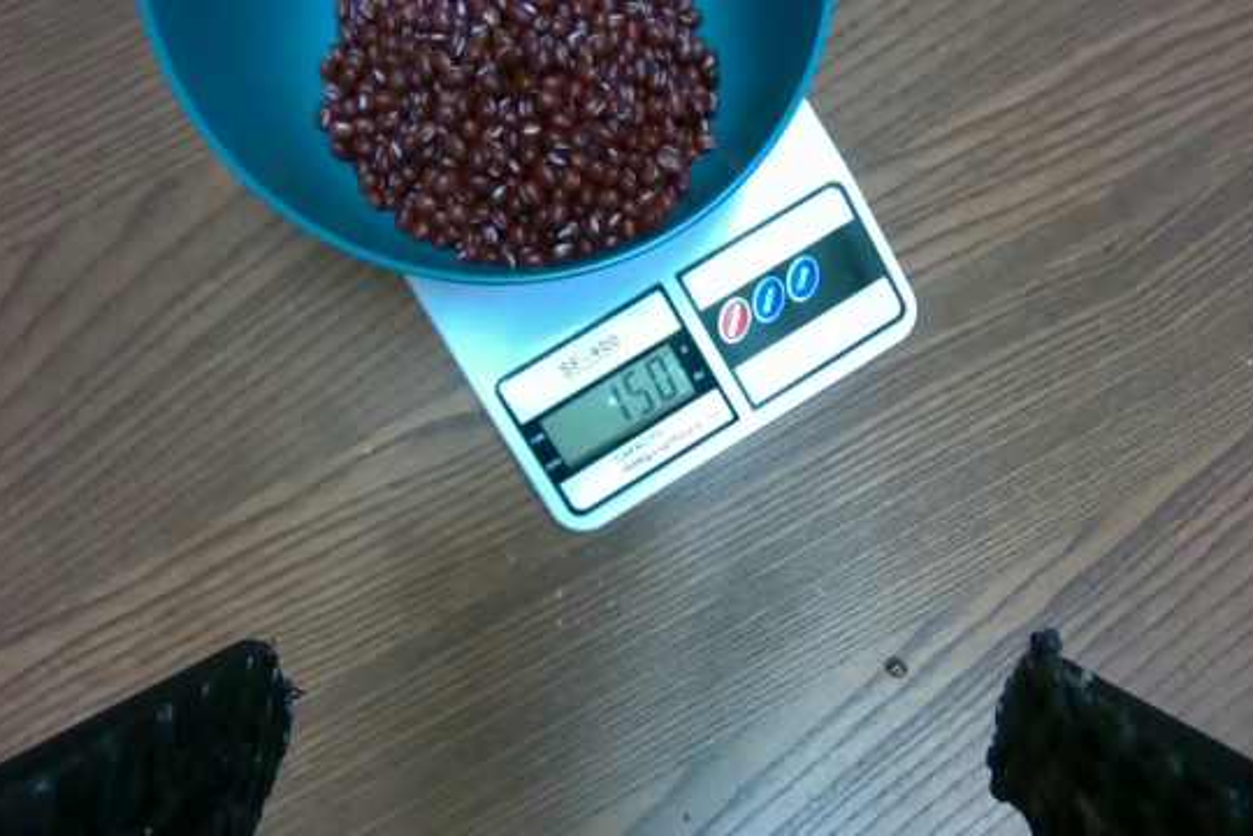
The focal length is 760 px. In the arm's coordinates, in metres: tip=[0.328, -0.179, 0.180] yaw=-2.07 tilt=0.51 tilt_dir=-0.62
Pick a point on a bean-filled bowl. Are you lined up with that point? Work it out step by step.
Bean-filled bowl: pixel (497, 140)
Spot straight below the gripper: (621, 533)
Error right in the image ≈ -0.039 m
Error up in the image ≈ 0.120 m
Image right, in the arm's axes = (cos(yaw), sin(yaw)) = (cos(-2.07), sin(-2.07)) = (-0.479, -0.878)
Image up, in the arm's axes = (-sin(yaw), cos(yaw)) = (0.878, -0.479)
Move = error right × image right + error up × image up = -0.039 × (-0.479, -0.878) + 0.120 × (0.878, -0.479) = (0.124, -0.023) m
Goal = tip + move = (0.328, -0.179) + (0.124, -0.023) = (0.452, -0.202) m
Distance to move = √(0.124² + (-0.023)²) = 0.126 m
Lined up (within 0.02 m)? 0.126 ≥ 0.02, so no
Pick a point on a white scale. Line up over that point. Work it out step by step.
White scale: pixel (641, 361)
Spot straight below the gripper: (621, 533)
Error right in the image ≈ 0.006 m
Error up in the image ≈ 0.062 m
Image right, in the arm's axes = (cos(yaw), sin(yaw)) = (cos(-2.07), sin(-2.07)) = (-0.479, -0.878)
Image up, in the arm's axes = (-sin(yaw), cos(yaw)) = (0.878, -0.479)
Move = error right × image right + error up × image up = 0.006 × (-0.479, -0.878) + 0.062 × (0.878, -0.479) = (0.052, -0.035) m
Goal = tip + move = (0.328, -0.179) + (0.052, -0.035) = (0.380, -0.214) m
Distance to move = √(0.052² + (-0.035)²) = 0.063 m
Already lined up (within 0.02 m)? 0.063 ≥ 0.02, so no
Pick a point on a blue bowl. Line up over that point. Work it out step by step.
Blue bowl: pixel (240, 47)
Spot straight below the gripper: (621, 533)
Error right in the image ≈ -0.108 m
Error up in the image ≈ 0.140 m
Image right, in the arm's axes = (cos(yaw), sin(yaw)) = (cos(-2.07), sin(-2.07)) = (-0.479, -0.878)
Image up, in the arm's axes = (-sin(yaw), cos(yaw)) = (0.878, -0.479)
Move = error right × image right + error up × image up = -0.108 × (-0.479, -0.878) + 0.140 × (0.878, -0.479) = (0.175, 0.028) m
Goal = tip + move = (0.328, -0.179) + (0.175, 0.028) = (0.503, -0.151) m
Distance to move = √(0.175² + 0.028²) = 0.177 m
Already lined up (within 0.02 m)? 0.177 ≥ 0.02, so no
